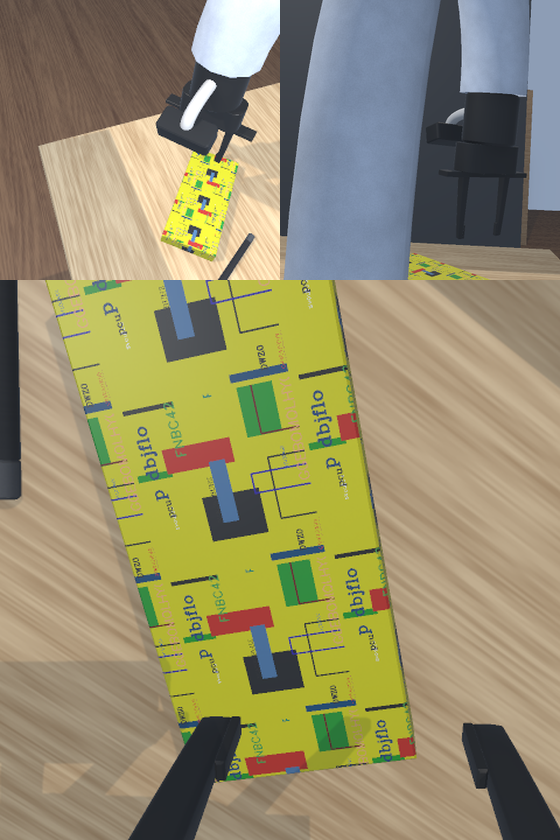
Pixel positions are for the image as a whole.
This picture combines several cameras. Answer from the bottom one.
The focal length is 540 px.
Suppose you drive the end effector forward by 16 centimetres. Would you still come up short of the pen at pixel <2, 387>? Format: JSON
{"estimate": false}
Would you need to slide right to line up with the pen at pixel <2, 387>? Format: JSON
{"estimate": false}
